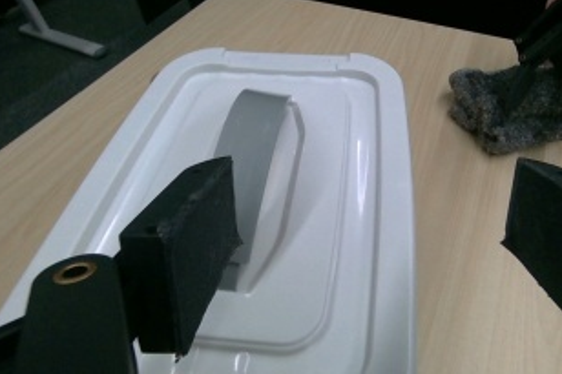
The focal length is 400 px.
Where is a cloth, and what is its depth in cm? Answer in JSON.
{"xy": [542, 123], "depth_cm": 40.1}
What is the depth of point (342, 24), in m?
0.574
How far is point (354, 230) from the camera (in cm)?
19.2
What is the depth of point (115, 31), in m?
1.852
